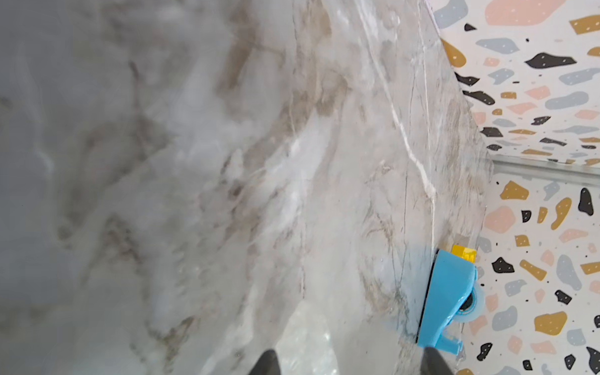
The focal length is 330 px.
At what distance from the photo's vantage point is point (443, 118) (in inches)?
11.15

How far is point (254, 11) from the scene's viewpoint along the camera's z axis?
106mm

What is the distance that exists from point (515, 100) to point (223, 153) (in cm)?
40.5

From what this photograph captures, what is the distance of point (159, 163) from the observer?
0.094m

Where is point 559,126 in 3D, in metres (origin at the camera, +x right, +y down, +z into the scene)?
(0.365, -0.080, 0.410)

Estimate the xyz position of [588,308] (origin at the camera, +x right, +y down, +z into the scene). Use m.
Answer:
(0.543, 0.215, 0.555)

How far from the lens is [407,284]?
0.922ft

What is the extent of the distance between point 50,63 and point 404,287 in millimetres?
269

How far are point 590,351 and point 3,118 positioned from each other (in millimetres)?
817

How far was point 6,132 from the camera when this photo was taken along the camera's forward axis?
71mm

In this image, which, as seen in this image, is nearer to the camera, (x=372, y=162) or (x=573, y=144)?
(x=372, y=162)

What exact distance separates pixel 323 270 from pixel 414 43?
0.480 feet

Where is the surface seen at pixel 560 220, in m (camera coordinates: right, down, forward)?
(0.519, 0.062, 0.590)

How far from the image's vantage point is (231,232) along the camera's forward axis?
11.8 centimetres

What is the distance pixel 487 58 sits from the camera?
0.992ft

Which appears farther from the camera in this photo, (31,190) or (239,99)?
(239,99)

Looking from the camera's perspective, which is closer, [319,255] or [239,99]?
[239,99]

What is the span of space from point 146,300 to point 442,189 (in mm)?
291

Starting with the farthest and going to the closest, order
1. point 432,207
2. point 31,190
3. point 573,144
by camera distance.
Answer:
point 573,144 → point 432,207 → point 31,190

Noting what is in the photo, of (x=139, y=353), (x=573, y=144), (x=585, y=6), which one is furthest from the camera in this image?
(x=573, y=144)

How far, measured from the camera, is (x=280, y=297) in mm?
145

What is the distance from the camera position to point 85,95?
79mm

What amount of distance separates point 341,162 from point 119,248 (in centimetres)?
9.9
